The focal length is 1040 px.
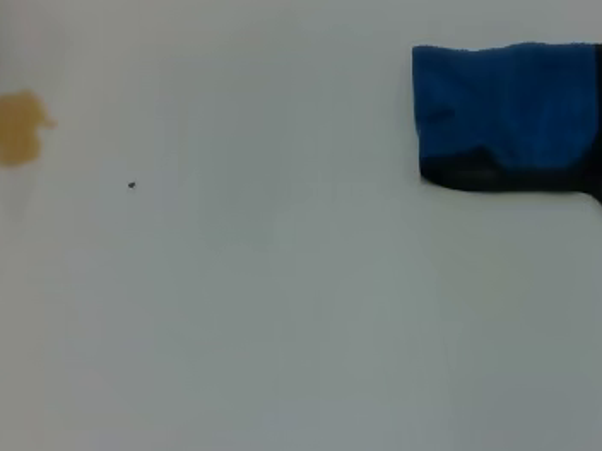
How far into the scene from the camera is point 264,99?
633mm

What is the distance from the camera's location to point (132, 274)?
56.6cm

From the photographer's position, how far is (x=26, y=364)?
537 mm

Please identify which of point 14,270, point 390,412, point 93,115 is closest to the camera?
point 390,412

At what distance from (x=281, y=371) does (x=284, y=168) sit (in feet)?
0.430

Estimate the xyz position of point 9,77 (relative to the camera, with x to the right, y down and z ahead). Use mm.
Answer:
(-174, -88, 650)

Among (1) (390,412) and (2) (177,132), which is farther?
(2) (177,132)

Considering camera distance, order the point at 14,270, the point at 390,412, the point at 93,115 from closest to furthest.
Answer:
the point at 390,412, the point at 14,270, the point at 93,115

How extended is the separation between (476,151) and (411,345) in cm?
12.6

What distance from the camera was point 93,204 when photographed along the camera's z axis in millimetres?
594

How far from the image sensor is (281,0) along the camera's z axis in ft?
2.229

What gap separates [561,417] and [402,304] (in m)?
0.101

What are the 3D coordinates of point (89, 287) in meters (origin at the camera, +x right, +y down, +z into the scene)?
(-0.112, 0.034, 0.562)

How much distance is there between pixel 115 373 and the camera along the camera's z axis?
0.532m

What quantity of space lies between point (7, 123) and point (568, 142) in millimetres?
325

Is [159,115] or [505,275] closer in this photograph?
[505,275]

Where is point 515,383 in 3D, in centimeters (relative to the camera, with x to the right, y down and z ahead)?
(10.8, 8.0, 51.6)

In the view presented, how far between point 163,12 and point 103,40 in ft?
0.138

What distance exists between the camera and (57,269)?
57.0 cm

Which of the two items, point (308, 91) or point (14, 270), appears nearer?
point (14, 270)

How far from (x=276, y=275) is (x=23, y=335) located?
0.134 metres

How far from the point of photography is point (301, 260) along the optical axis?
1.854 feet

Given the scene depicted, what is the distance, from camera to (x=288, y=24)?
0.667 metres
